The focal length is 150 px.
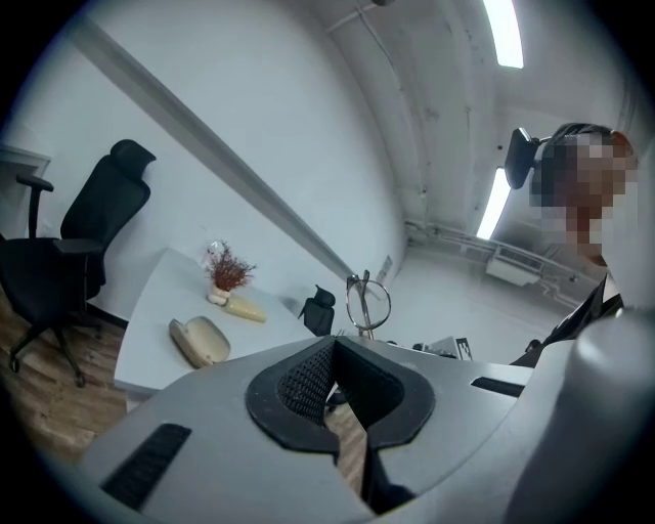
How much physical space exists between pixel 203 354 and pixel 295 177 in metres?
1.211

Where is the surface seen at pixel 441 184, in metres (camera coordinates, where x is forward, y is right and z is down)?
(1.965, 1.751, -1.238)

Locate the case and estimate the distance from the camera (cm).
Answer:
[200, 341], 32.9 cm

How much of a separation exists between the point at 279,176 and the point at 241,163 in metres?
0.286

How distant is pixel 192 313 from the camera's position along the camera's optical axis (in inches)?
17.47

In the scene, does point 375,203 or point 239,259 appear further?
point 375,203

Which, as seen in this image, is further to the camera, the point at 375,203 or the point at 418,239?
the point at 418,239

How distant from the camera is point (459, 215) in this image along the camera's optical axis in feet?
7.298

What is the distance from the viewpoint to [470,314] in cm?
229.5

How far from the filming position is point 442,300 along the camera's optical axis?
2.681 metres

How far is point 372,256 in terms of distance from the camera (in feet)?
7.817

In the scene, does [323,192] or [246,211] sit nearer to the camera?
[246,211]

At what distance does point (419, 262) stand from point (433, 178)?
1.913m

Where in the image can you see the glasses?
[367, 303]

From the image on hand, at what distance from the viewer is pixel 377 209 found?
2.086m

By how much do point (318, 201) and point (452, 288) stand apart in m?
3.149

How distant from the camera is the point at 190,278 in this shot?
643 mm

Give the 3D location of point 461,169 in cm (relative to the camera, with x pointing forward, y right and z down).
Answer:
(156.5, 182.0, -131.0)

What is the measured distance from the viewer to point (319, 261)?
1807mm
